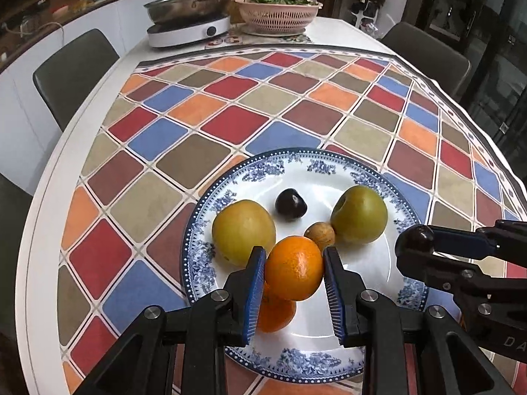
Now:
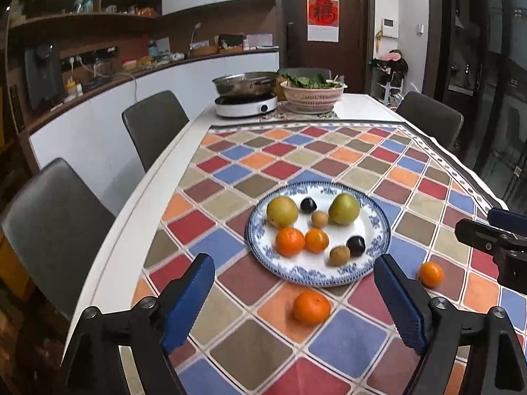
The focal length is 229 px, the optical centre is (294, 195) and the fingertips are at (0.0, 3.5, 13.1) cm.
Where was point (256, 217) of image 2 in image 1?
[196, 239]
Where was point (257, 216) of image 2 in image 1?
[197, 237]
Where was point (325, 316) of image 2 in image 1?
out of view
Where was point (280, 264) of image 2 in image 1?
[256, 350]
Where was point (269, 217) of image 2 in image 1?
[220, 248]
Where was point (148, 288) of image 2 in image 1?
[75, 374]
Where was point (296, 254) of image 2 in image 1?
[286, 323]
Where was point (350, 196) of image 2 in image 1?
[367, 190]
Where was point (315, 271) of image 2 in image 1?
[322, 355]
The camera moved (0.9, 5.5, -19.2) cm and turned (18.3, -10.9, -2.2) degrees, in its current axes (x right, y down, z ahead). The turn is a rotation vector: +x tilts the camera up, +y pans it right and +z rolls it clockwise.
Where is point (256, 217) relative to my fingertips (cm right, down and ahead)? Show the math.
In image 1: (196, 239)
Lens distortion: small
Without the rotation = (196, 239) rotated by (-18.3, 10.9, 2.2) degrees = (233, 314)
Disparity in y = 314 - 217 = 97 px
Pixels from centre = 314 - 195 = 119 px
Depth = (focal length · move down - pixels from centre · move ahead) / disparity = (229 · 5.5 - 119 · (-19.2)) / 97 = (1259.5 - (-2284.8)) / 97 = 3544.3 / 97 = 36.5 cm
Right of the camera = (x - centre x) · depth / focal length = (256 - 294) · 36.5 / 229 = -6.1 cm
Down from the camera = (y - centre y) · depth / focal length = (217 - 195) · 36.5 / 229 = 3.5 cm
From the fingertips = (right, down, depth) - fingertips = (-6.1, 3.5, 36.5) - (0.0, 3.5, 13.1) = (-6.1, 0.0, 23.4) cm
Would the fingertips close on that exact spot? no
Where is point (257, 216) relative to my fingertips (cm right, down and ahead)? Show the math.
In image 1: (197, 237)
Lens distortion: small
Without the rotation = (197, 237) rotated by (-18.3, 10.9, 2.2) degrees = (235, 311)
Disparity in y = 311 - 216 = 95 px
Pixels from centre = 311 - 195 = 116 px
Depth = (focal length · move down - pixels from centre · move ahead) / disparity = (229 · 5.5 - 116 · (-19.2)) / 95 = (1259.5 - (-2227.2)) / 95 = 3486.7 / 95 = 36.7 cm
Right of the camera ≈ -6.0 cm
Down from the camera ≈ 3.5 cm
From the fingertips = (right, down, depth) - fingertips = (-6.0, 3.5, 36.7) - (0.0, 3.5, 13.1) = (-6.0, 0.0, 23.6) cm
Would the fingertips close on that exact spot? no
